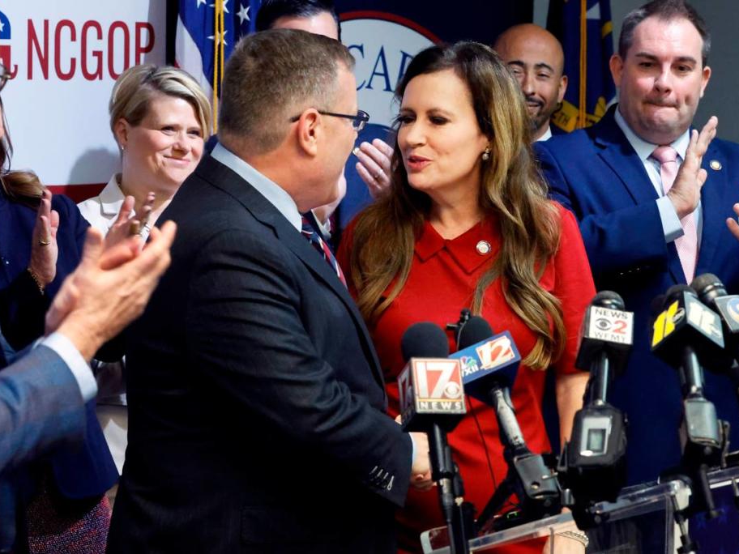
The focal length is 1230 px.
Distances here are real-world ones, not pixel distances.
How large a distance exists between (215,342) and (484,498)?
90 centimetres

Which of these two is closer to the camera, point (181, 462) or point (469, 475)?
point (181, 462)

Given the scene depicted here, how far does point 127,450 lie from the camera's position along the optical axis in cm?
244

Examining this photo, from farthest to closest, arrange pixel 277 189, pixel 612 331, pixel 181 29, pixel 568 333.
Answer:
1. pixel 181 29
2. pixel 568 333
3. pixel 277 189
4. pixel 612 331

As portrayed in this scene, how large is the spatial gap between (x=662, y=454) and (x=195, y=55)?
2.18 metres

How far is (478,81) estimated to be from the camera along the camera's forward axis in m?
3.06

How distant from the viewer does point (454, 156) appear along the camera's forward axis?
3.04 metres

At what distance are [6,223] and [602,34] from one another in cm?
330

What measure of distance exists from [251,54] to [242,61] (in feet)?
0.07

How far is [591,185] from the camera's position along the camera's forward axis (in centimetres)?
362

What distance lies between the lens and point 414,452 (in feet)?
8.09

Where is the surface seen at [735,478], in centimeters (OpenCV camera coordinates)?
(65, 36, 219)

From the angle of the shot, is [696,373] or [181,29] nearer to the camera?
[696,373]

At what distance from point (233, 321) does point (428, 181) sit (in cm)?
96

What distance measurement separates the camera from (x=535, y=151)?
3.62m

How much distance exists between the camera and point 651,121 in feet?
12.1

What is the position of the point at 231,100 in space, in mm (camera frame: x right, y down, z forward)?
(-280, -358, 2486)

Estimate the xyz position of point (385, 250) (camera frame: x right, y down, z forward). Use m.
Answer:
(0.04, -0.07, 3.04)

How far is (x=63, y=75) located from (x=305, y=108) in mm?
2102

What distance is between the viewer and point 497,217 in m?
3.09

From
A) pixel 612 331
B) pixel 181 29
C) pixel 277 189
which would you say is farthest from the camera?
pixel 181 29

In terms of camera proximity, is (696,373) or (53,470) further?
(53,470)

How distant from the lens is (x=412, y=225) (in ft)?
10.2
